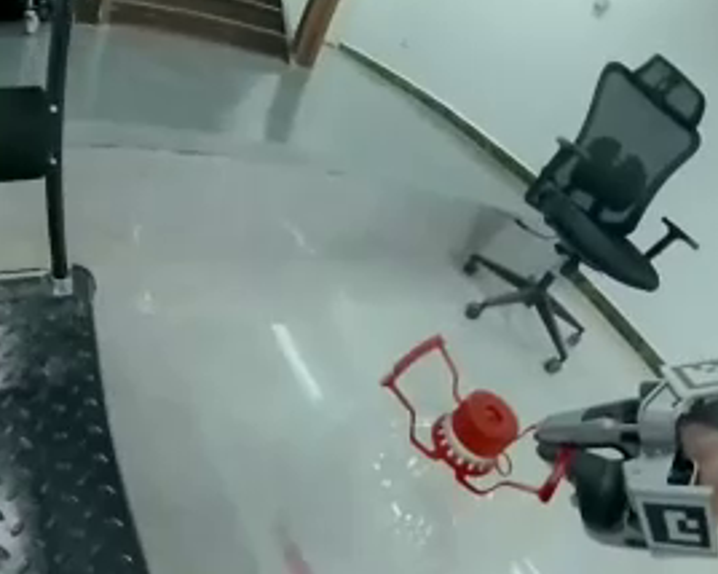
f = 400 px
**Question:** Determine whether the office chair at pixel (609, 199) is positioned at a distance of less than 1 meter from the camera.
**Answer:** nope

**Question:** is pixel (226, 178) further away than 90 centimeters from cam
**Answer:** yep

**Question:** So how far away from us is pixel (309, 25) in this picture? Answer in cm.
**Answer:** The camera is 265.9 centimeters from pixel (309, 25).

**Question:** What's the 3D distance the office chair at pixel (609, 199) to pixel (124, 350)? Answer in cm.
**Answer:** Looks like 181.3 centimeters.

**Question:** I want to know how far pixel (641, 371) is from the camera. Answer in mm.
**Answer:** That's 1911 millimeters.

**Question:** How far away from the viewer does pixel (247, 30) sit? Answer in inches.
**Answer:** Roughly 103.9 inches.

